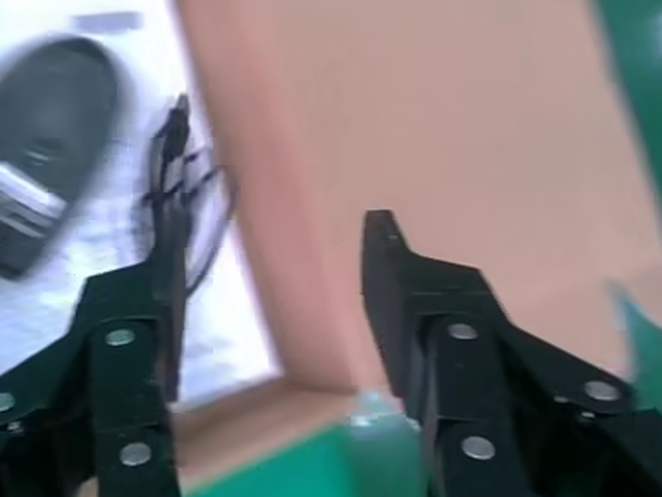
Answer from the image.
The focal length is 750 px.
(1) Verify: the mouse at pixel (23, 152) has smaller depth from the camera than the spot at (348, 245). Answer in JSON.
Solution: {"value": true}
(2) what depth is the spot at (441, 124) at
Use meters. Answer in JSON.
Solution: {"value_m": 0.410}
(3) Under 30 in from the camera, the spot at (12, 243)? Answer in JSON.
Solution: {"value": true}
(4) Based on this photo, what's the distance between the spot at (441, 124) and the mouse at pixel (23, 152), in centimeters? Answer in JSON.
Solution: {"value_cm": 21.7}
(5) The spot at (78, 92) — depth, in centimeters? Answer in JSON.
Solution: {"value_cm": 32.9}
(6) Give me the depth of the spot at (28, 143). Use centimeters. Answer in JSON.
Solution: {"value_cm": 31.1}
